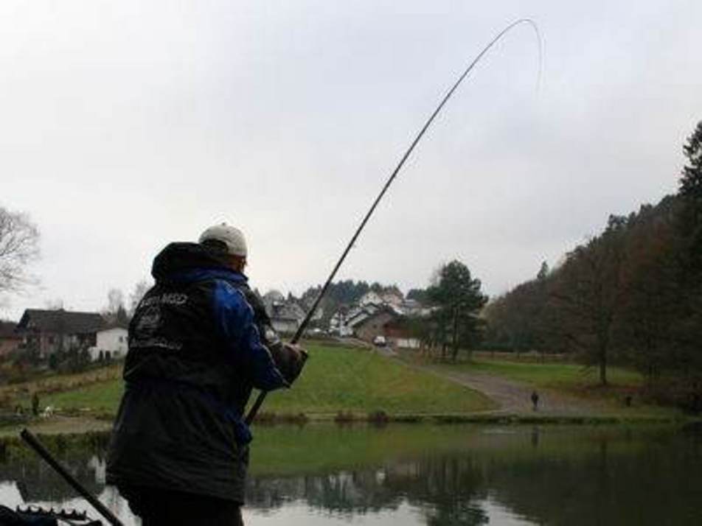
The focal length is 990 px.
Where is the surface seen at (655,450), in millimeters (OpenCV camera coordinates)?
(11251, 6941, 36719)

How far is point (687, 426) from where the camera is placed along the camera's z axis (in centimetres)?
5000

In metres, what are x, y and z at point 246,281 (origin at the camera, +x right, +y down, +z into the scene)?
(-0.41, 0.07, 3.90)

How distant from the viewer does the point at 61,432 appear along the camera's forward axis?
30703 mm

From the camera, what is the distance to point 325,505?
73.5 feet

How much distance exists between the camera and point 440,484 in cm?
2686

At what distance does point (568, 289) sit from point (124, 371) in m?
61.4

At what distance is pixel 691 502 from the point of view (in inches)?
917

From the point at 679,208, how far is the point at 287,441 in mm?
32638

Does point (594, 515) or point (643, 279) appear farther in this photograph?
point (643, 279)

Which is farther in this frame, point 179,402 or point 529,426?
point 529,426

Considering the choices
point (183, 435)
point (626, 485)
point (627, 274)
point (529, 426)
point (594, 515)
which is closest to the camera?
point (183, 435)

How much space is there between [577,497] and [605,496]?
0.72 m

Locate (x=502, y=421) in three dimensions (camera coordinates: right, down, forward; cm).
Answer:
(785, 820, 5144)

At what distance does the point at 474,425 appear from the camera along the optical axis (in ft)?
164

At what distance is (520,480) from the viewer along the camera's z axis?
2741cm

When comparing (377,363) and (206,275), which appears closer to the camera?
(206,275)

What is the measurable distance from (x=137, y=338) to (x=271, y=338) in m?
0.52

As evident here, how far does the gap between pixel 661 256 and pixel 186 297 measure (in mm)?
56480

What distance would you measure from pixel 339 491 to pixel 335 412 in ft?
89.5

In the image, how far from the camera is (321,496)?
936 inches

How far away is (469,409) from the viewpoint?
56094 mm

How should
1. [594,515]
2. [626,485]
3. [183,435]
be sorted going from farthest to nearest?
[626,485], [594,515], [183,435]
